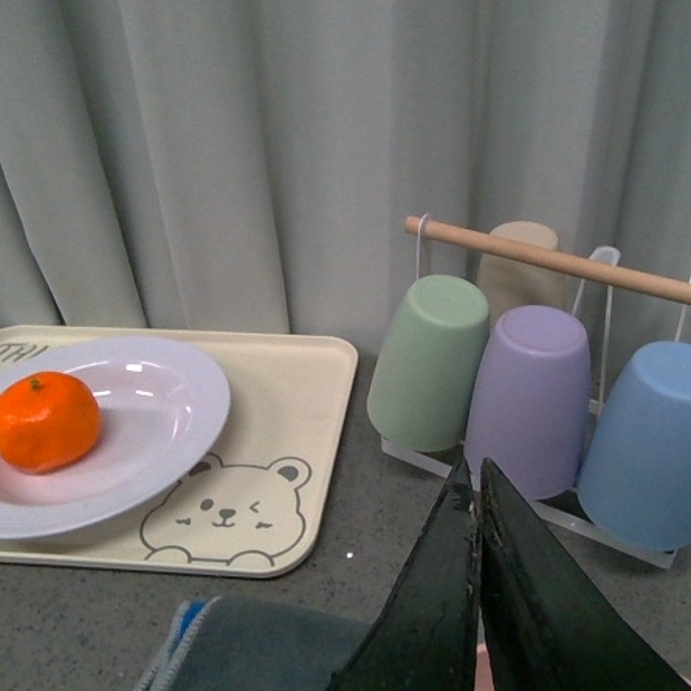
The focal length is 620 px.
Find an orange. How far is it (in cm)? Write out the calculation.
Position in the image: (44, 422)
Opposite edges: (23, 380), (66, 465)
Size in pixels = sqrt((66 - 23)^2 + (465 - 380)^2) = 95 px
True size ≈ 7.2 cm
Distance = focal length * true size / size in pixels = 620 * 7.2 / 95 = 47.0 cm
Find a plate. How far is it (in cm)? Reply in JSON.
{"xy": [161, 391], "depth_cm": 55.5}
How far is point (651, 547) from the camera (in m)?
0.359
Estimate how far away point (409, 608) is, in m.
0.068
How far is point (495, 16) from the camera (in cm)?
47.7
